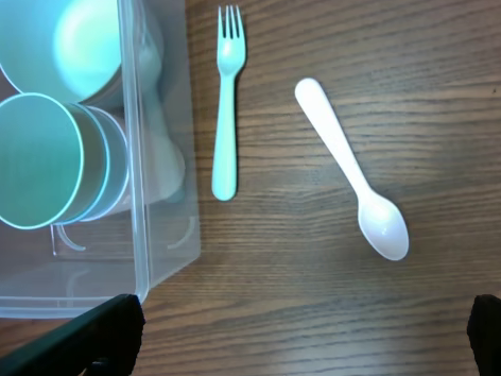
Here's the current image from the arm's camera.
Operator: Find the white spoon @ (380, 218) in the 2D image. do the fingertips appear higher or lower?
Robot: Lower.
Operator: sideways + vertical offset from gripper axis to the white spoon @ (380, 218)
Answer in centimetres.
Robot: 6.1 centimetres right / 6.0 centimetres down.
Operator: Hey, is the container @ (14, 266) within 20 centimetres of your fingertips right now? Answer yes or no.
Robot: No.
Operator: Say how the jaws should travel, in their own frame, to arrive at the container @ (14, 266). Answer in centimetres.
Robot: 29.6 centimetres left / 14.7 centimetres down / 21.3 centimetres forward.
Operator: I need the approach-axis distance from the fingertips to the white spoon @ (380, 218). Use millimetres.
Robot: 161 millimetres.
